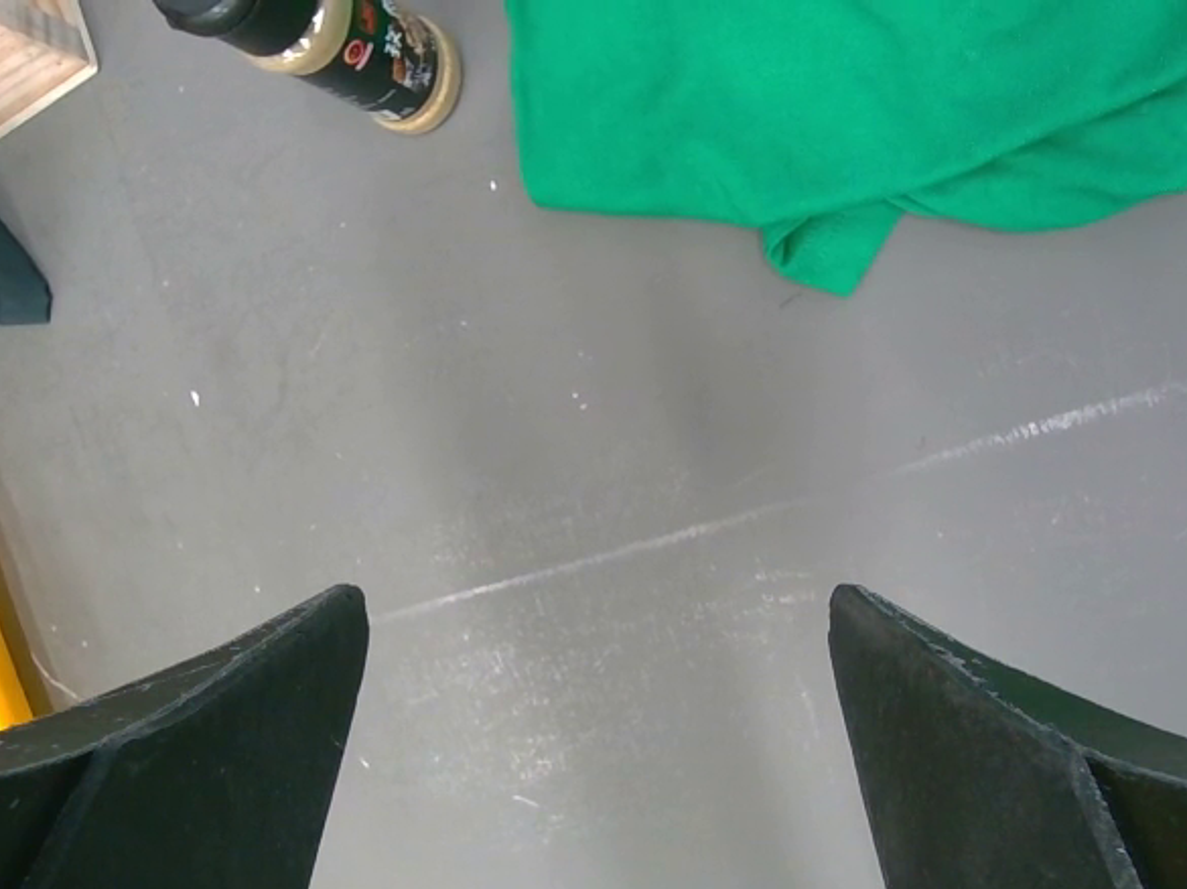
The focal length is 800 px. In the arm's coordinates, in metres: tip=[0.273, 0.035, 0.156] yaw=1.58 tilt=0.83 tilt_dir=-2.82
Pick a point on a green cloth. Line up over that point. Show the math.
Green cloth: pixel (881, 104)
Where the gripper would land: (733, 515)
Error right in the picture: about 0.047 m
Error up in the picture: about 0.129 m
Picture right, in the arm's axes = (cos(yaw), sin(yaw)) = (cos(1.58), sin(1.58)) = (-0.009, 1.000)
Picture up, in the arm's axes = (-sin(yaw), cos(yaw)) = (-1.000, -0.009)
Move = error right * picture right + error up * picture up = 0.047 * (-0.009, 1.000) + 0.129 * (-1.000, -0.009) = (-0.129, 0.046) m
New position = tip + move = (0.273, 0.035) + (-0.129, 0.046) = (0.144, 0.081) m
Length of the move = sqrt((-0.129)^2 + 0.046^2) = 0.137 m
Already lined up (within 0.02 m)? 0.137 >= 0.02, so no
